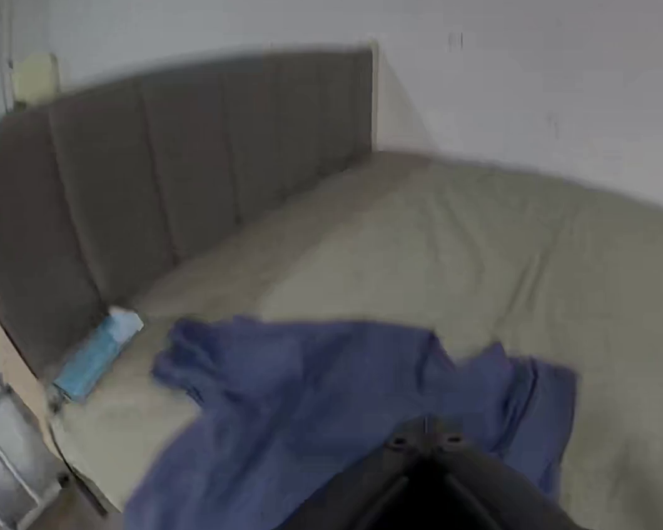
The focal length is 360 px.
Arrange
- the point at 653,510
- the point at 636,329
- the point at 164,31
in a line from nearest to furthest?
the point at 653,510 → the point at 636,329 → the point at 164,31

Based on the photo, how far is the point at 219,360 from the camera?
1.353 ft

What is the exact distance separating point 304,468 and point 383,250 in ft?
1.301

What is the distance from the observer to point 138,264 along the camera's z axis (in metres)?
0.547

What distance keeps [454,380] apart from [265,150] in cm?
59.7

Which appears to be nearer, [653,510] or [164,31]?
[653,510]

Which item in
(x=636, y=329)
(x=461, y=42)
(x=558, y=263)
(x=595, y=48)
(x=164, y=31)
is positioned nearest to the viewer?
(x=636, y=329)

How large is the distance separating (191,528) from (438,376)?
29.6 cm

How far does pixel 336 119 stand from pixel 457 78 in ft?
1.324

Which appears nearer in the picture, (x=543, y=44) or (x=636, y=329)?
(x=636, y=329)

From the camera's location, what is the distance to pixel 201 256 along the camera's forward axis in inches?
25.49

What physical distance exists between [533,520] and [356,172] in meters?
0.969

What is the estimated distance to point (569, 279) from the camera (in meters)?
0.486

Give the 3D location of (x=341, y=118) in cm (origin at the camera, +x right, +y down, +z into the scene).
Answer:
(1.4, -40.8, 94.9)

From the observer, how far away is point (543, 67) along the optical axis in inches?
31.01

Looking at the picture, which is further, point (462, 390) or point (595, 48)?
point (595, 48)

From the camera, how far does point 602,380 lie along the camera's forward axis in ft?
1.039

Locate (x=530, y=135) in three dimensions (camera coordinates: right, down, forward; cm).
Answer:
(57.8, -40.2, 90.8)

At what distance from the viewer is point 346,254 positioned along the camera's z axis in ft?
1.985

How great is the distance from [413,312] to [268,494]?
29.2 centimetres

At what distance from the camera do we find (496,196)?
0.781 metres

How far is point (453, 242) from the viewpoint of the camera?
611 mm

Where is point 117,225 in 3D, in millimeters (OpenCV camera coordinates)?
(-335, -61, 497)
